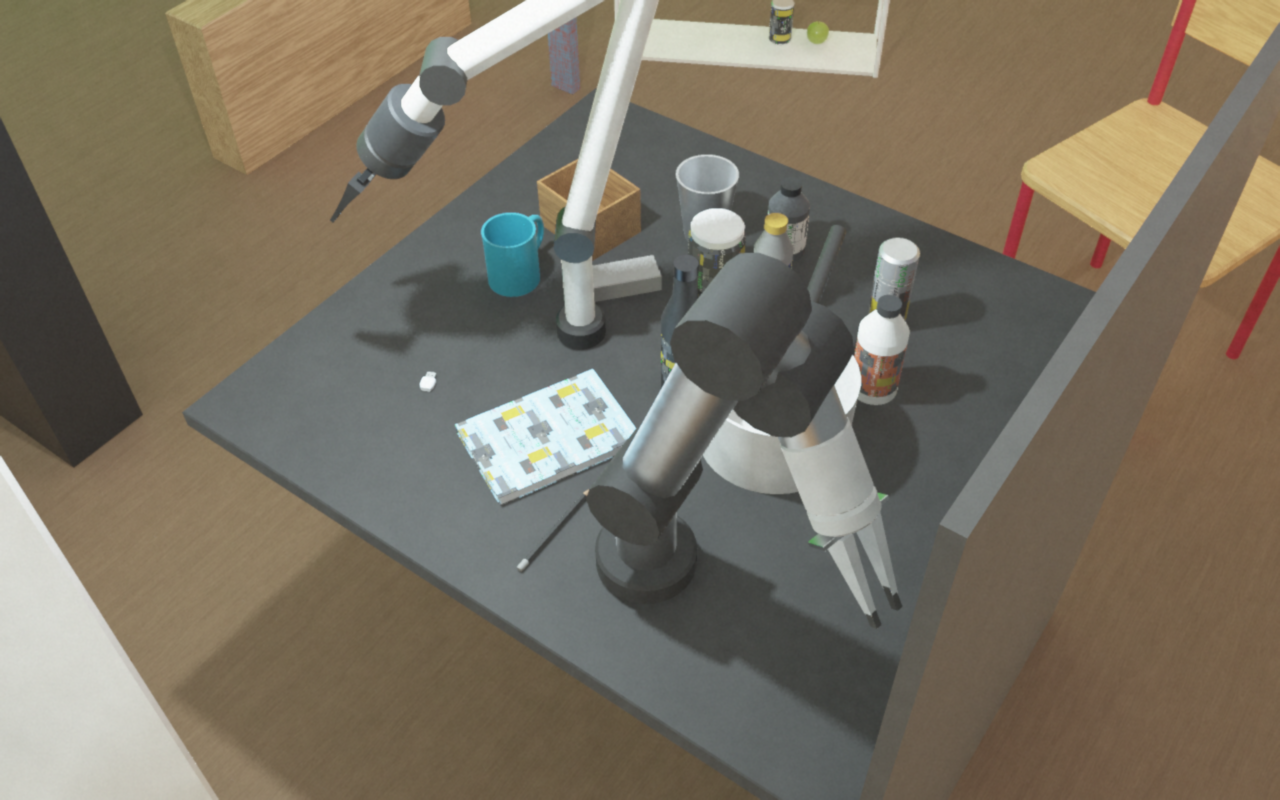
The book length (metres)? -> 0.2
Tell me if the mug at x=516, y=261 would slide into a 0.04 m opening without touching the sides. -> No
